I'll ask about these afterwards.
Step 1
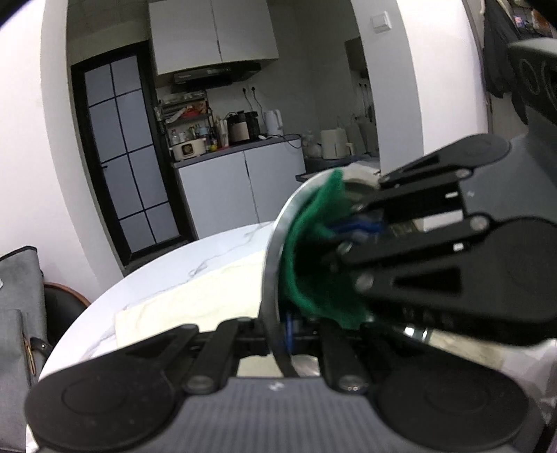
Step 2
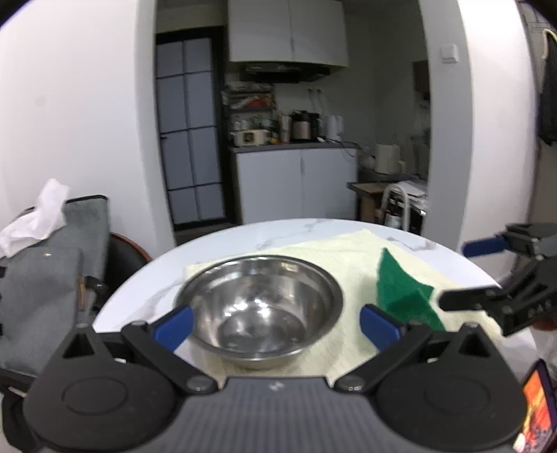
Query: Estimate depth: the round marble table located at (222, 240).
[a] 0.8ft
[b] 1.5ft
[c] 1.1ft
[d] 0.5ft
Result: [b]
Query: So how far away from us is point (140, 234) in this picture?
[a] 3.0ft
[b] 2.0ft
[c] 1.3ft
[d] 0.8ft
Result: [b]
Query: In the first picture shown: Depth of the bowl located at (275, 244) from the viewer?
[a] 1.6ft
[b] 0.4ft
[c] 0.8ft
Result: [b]
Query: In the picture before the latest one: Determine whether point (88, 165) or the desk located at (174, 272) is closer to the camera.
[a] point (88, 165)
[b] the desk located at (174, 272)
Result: [b]
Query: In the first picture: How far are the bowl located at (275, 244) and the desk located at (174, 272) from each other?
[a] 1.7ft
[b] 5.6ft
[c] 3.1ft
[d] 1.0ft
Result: [d]
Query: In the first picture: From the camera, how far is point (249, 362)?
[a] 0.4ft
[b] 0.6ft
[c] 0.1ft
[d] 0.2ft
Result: [b]
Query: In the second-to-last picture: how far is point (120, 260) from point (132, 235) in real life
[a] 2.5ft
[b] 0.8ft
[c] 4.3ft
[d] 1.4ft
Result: [b]
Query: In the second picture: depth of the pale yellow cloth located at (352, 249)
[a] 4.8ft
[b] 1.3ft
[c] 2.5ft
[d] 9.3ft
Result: [b]
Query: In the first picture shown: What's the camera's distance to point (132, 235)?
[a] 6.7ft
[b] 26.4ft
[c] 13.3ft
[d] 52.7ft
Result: [a]
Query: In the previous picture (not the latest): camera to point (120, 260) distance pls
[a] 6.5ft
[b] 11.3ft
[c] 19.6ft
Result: [a]
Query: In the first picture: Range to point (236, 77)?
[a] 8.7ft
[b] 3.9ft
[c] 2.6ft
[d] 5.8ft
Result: [d]
